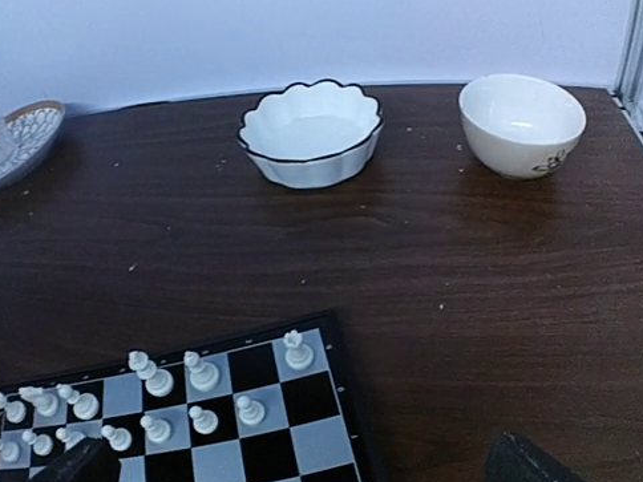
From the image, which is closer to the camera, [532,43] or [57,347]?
[57,347]

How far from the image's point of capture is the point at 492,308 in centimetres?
30.9

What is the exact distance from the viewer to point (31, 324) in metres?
0.349

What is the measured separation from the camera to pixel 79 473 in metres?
0.075

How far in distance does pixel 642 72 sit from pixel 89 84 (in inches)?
31.09

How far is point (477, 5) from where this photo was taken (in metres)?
0.465

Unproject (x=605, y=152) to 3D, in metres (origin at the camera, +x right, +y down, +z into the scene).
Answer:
(0.300, -0.091, 0.405)

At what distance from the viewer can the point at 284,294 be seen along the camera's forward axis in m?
0.342

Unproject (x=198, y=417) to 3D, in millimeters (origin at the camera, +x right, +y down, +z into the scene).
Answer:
(-71, 105, 246)

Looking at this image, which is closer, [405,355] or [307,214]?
[405,355]

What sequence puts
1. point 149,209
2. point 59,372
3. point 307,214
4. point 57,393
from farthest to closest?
point 149,209
point 307,214
point 59,372
point 57,393

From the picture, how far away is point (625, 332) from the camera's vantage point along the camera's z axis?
27.5 centimetres

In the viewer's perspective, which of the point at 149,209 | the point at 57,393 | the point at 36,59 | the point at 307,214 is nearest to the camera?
the point at 57,393

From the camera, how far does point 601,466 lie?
0.219 m

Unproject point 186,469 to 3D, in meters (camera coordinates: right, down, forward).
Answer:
(-0.080, 0.140, 0.242)

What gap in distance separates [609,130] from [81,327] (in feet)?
1.871

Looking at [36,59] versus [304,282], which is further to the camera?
[36,59]

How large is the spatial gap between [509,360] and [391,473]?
0.358 ft

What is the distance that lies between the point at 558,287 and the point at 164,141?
45.0 centimetres

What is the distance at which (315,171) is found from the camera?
390 mm

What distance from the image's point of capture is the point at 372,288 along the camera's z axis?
336mm

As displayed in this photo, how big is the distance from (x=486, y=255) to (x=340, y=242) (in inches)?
4.69

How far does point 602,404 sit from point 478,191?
0.699ft
